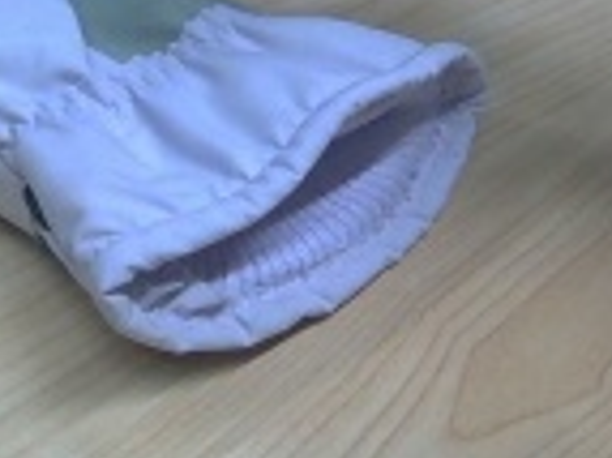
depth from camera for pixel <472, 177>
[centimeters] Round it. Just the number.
24
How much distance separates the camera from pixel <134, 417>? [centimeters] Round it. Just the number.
17
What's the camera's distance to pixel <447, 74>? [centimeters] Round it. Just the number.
21
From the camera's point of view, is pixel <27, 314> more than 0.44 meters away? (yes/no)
No
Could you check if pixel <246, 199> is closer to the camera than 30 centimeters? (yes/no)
Yes
